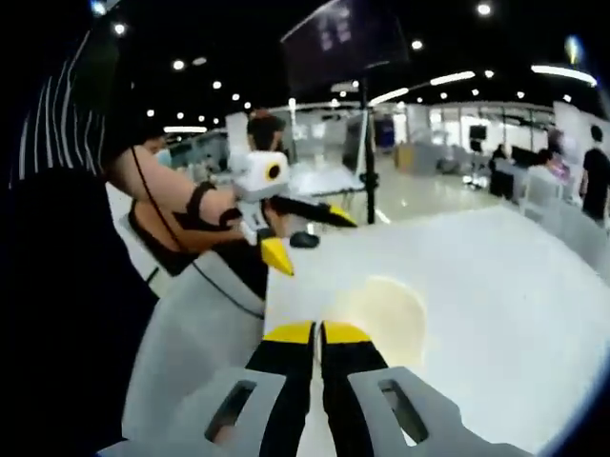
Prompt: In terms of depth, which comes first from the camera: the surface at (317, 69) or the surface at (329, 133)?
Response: the surface at (317, 69)

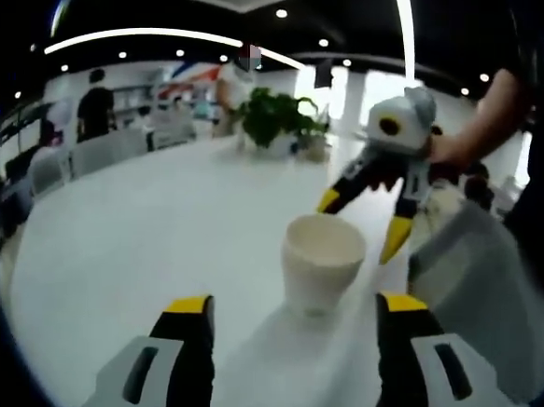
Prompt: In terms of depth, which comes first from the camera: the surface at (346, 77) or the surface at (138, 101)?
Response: the surface at (138, 101)

